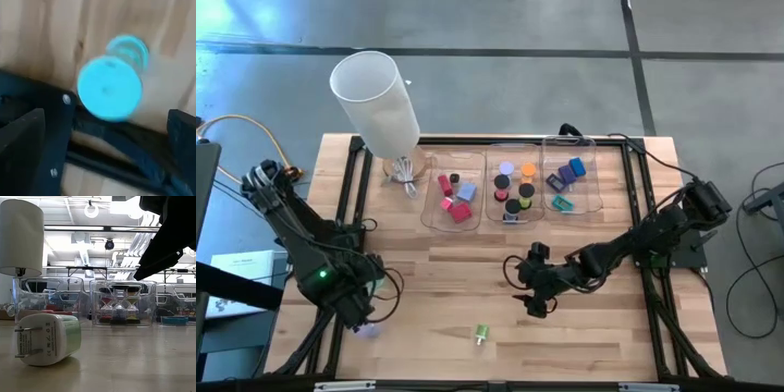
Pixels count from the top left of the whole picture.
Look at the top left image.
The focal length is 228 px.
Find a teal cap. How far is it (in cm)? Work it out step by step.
Pixel: (111, 88)
Endpoints: (81, 70), (137, 105)
Apparent span = √((137 - 81)² + (105 - 70)²) = 66 px
Real span ≈ 4.3 cm
Distance from the camera = focal length · real span / apparent span = 228 · 4.3 / 66 = 14.9 cm
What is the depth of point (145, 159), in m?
0.213
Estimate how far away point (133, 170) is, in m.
0.268
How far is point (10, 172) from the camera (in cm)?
7.0
